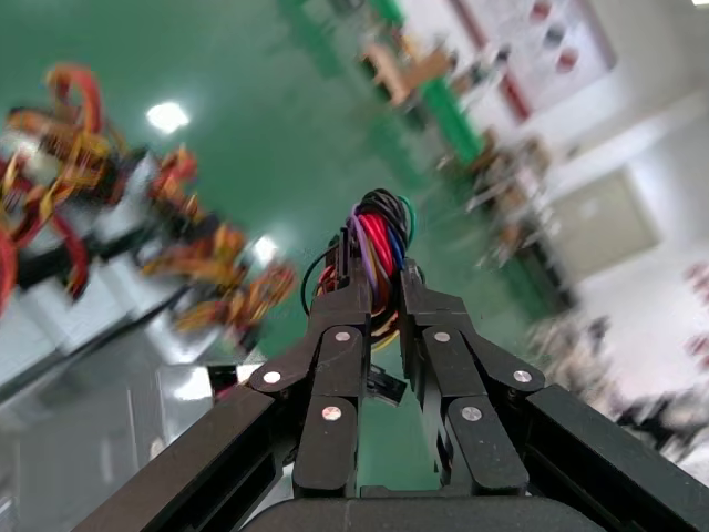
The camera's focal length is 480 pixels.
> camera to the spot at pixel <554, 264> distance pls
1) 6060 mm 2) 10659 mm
1) 6060 mm
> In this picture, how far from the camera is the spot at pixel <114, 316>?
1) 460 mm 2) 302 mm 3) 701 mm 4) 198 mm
1) 460 mm
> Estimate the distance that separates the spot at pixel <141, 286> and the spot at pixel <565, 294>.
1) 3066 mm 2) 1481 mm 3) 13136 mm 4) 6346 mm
4) 6346 mm
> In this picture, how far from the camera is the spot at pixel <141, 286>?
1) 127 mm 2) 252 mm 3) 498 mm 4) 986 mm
3) 498 mm
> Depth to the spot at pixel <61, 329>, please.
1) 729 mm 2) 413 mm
2) 413 mm
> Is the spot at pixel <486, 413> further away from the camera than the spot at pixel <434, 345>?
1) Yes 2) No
2) No
